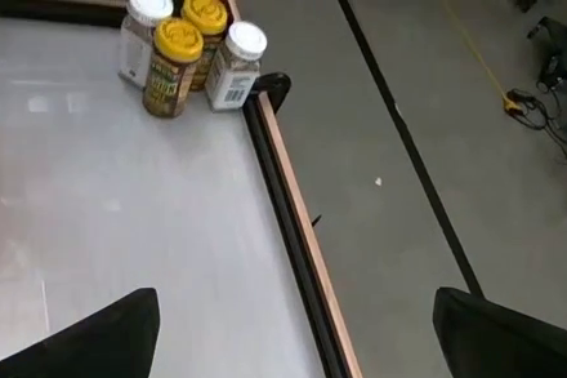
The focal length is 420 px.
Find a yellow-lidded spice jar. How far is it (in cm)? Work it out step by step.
Location: (178, 38)
Edge pixels: (151, 64), (193, 72)
Size in the image = √((193 − 151)² + (72 − 64)²) = 43 px
Actual size ≈ 4.4 cm
Depth = focal length × actual size / size in the image = 420 × 4.4 / 43 = 43.0 cm
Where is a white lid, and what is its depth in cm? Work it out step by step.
Location: (246, 40)
Edge pixels: (228, 31), (264, 50)
Size in the image = √((264 − 228)² + (50 − 31)²) = 41 px
Actual size ≈ 4.4 cm
Depth = focal length × actual size / size in the image = 420 × 4.4 / 41 = 45.1 cm
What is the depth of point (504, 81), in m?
2.58
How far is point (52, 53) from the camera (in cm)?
49.3
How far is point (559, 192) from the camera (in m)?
2.29
